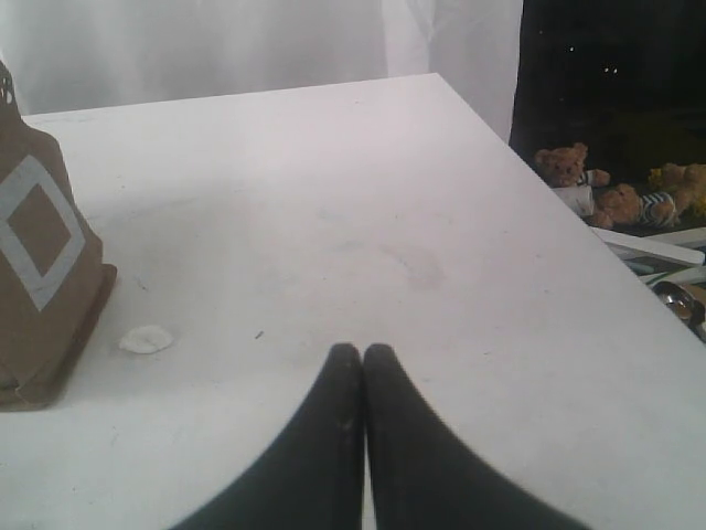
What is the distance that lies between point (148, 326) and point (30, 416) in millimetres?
83

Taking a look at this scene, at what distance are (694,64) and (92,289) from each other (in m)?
2.454

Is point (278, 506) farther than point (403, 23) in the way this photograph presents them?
No

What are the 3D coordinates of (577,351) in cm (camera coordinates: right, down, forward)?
(13.6, 6.6, 33.0)

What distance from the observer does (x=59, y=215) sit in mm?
330

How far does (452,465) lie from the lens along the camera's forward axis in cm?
7.2

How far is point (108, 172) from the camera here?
1.759 feet

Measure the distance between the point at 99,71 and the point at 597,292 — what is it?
66.2 centimetres

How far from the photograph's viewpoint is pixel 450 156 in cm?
53.8

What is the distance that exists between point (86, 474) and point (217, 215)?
23.6 cm

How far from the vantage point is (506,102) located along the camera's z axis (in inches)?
33.45

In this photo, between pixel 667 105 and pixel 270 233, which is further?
pixel 667 105

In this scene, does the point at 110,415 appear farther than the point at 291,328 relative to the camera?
No

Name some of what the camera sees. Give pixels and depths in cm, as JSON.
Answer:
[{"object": "pouch", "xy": [45, 276], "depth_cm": 31.3}]

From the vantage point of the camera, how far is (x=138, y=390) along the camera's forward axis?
31.9cm

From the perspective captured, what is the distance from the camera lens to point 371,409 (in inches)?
3.54

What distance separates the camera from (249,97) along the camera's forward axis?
68.1cm

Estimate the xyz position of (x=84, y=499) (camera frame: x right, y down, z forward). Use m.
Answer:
(-0.130, 0.125, 0.267)
